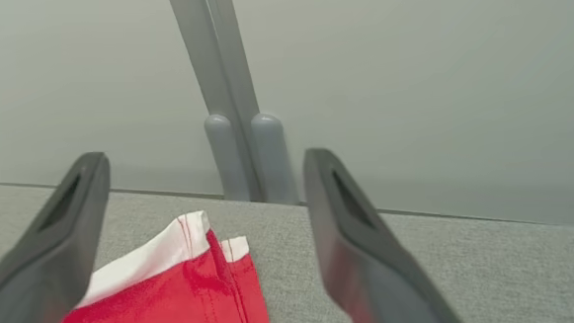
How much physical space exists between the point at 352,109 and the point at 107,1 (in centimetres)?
31.7

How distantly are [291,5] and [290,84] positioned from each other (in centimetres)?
10.1

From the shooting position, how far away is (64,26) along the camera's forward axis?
23.22 inches

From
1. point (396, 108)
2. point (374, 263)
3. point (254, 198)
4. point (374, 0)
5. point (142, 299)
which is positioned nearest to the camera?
point (374, 263)

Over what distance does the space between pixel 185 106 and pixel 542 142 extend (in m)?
0.404

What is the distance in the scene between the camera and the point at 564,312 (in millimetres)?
261

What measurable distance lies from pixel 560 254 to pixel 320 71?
32.3 centimetres

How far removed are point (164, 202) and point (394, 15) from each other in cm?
28.9

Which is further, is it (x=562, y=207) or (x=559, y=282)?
(x=562, y=207)

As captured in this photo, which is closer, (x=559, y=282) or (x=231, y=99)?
(x=559, y=282)

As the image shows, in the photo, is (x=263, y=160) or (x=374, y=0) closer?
(x=374, y=0)

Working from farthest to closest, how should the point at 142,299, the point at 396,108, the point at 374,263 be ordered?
the point at 396,108 → the point at 142,299 → the point at 374,263

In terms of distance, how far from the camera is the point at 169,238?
0.283 metres

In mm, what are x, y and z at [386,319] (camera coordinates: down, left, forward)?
(23, -14, 76)

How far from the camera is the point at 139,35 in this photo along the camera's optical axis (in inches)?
22.66

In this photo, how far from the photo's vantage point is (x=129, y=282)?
278mm

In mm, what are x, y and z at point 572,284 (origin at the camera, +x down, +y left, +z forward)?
(60, -138, 274)

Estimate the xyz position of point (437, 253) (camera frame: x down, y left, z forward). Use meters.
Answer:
(0.051, -0.083, 0.303)

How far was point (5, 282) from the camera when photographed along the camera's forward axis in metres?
0.071

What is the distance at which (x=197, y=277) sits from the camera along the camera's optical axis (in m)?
0.281

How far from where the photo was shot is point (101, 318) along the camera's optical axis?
0.274m

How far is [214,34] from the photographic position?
1.825 ft

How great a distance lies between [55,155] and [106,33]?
30.2 centimetres
